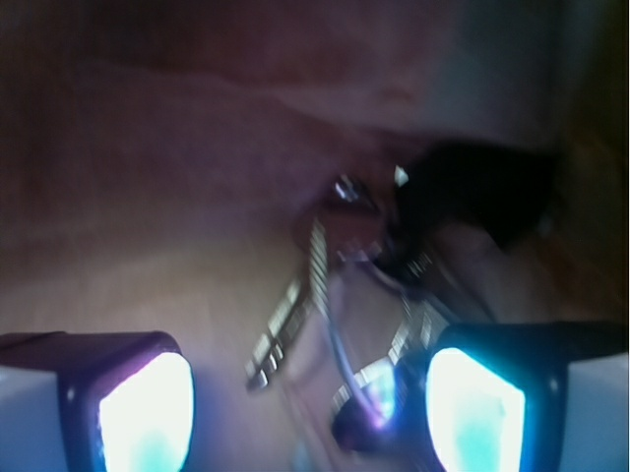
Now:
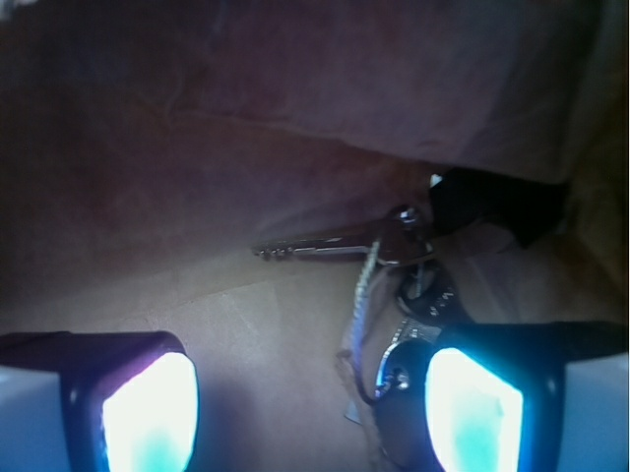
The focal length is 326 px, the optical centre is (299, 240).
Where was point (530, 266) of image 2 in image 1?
[510, 274]
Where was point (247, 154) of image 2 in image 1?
[176, 132]
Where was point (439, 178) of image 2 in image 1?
[405, 174]
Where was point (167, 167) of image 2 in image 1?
[76, 142]
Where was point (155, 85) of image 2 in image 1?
[51, 27]
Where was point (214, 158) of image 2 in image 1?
[134, 134]
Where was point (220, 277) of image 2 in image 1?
[139, 283]
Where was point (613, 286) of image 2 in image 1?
[610, 295]
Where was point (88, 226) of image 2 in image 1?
out of view
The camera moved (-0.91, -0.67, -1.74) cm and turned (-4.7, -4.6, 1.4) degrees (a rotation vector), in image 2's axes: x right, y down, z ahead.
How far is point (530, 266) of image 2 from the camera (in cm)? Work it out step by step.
In image 1: (510, 274)
Lens distortion: too large to triangulate
Estimated depth ~ 9.1 cm
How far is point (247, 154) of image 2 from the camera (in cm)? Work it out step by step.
In image 1: (176, 132)
Lens distortion: small
Corrected for the turn = (176, 132) rotated by (4.7, 4.6, -1.4) degrees = (199, 108)
Disparity in x = 199 - 247 = -48 px
Pixels from centre = 199 - 299 = -100 px
Depth = (focal length * move right - pixels from centre * move ahead) / disparity = (326 * (-0.91) - (-100) * (-1.74)) / (-48) = (-296.66 - 174) / (-48) = -470.66 / (-48) = 9.8 cm
